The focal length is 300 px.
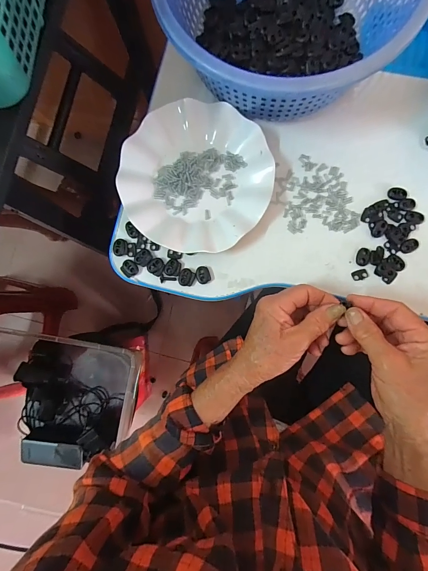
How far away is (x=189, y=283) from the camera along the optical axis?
1.185ft

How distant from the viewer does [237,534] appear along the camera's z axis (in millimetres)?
278

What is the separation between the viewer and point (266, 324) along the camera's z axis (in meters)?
0.300

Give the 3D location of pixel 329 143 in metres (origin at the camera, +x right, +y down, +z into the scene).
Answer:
(0.145, -0.177, 0.373)

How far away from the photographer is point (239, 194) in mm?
365

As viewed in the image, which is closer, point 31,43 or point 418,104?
point 31,43

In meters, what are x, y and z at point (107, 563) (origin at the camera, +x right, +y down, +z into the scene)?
(-0.079, 0.205, 0.220)

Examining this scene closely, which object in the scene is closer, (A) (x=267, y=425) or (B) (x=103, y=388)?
(A) (x=267, y=425)

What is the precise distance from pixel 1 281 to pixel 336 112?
1094 mm

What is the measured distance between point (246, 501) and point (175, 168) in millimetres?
378

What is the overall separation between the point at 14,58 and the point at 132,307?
2.646 feet

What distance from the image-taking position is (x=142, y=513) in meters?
0.293

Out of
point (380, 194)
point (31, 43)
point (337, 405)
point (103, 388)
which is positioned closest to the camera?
point (31, 43)

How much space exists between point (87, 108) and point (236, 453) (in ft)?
4.214

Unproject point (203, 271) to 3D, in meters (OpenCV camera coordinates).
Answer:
(-0.013, -0.017, 0.361)

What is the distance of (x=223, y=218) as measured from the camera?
362 mm

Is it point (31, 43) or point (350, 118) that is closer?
point (31, 43)

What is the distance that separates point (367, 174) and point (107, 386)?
0.643m

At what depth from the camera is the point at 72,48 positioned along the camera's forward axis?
0.447 metres

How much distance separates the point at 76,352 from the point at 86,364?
0.036 metres

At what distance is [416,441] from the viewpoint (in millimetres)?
256

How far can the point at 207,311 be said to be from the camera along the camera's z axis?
100.1cm

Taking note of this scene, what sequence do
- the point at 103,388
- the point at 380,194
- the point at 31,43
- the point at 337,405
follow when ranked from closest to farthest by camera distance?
the point at 31,43
the point at 380,194
the point at 337,405
the point at 103,388
